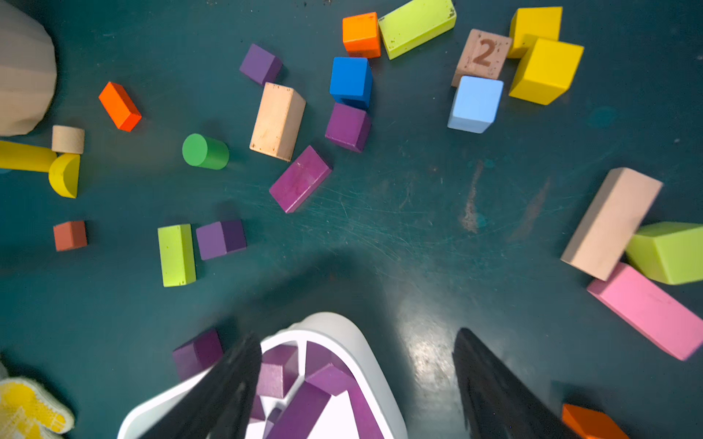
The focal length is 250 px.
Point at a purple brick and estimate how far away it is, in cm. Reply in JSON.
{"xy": [308, 171], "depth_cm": 22.8}
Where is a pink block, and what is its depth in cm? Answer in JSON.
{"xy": [628, 293], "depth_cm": 17.4}
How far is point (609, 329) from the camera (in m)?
0.189
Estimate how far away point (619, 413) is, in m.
0.186
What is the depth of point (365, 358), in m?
0.191
